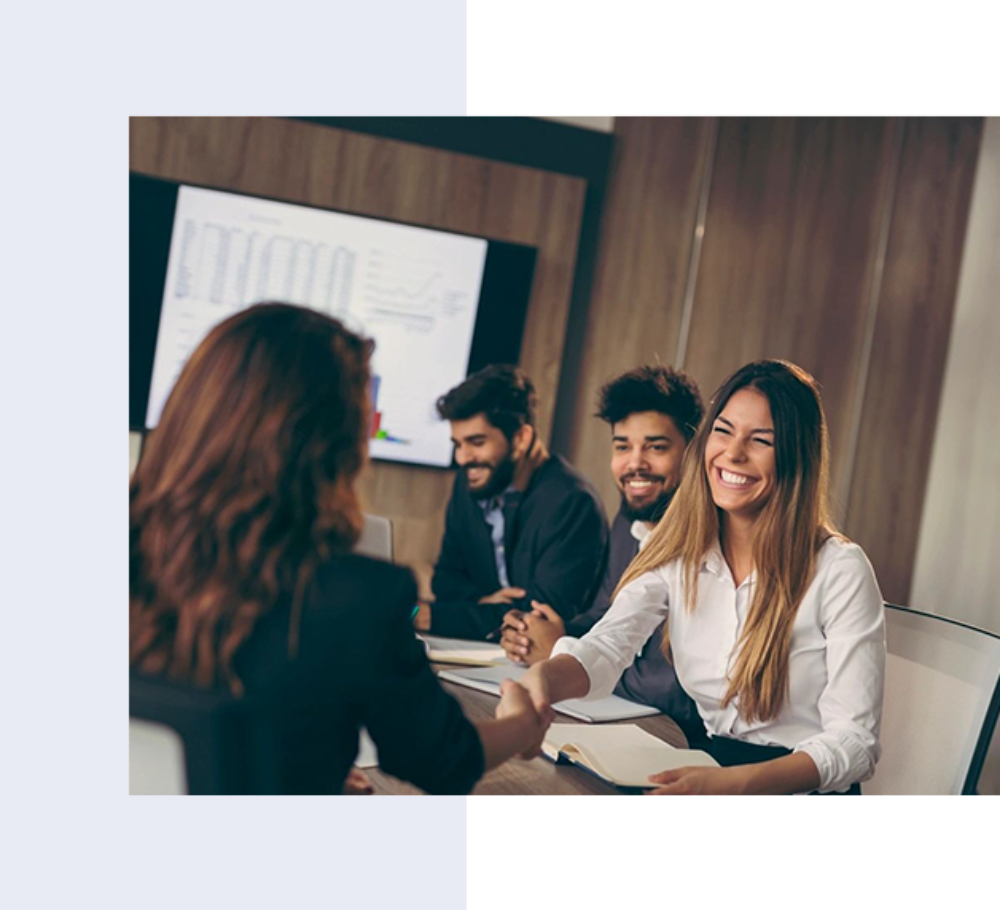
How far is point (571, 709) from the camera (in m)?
1.764
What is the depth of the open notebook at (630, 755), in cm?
164.6
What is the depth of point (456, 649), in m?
1.918
